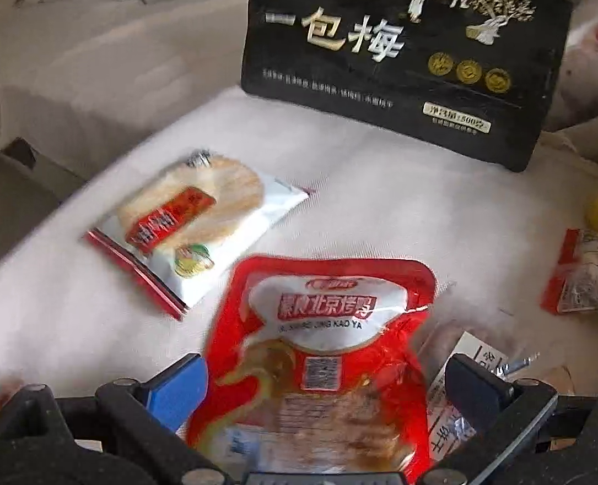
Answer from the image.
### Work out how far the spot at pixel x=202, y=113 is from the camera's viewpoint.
approx. 316 mm

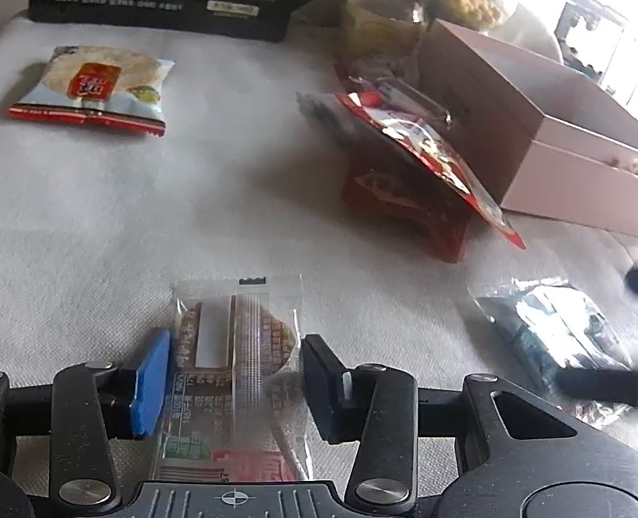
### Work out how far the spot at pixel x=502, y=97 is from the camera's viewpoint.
approx. 314 mm

